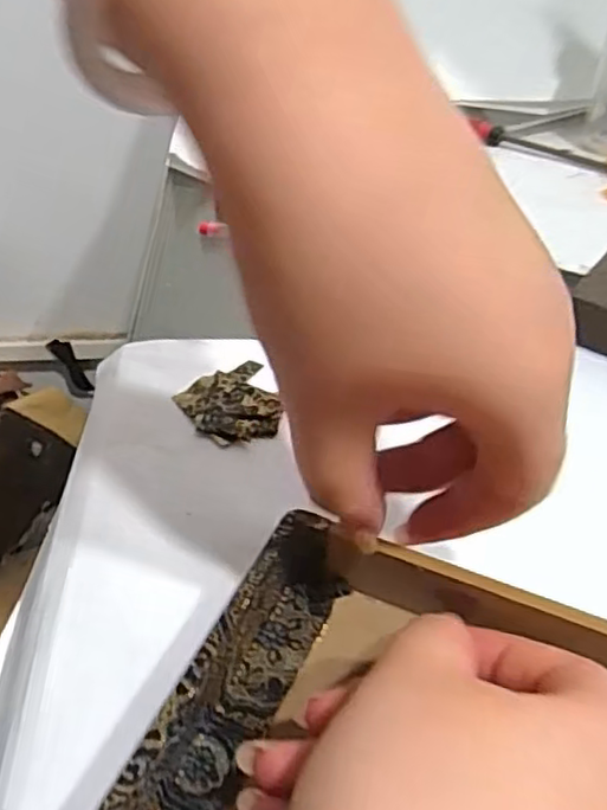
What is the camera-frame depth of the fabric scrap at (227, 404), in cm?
34.5
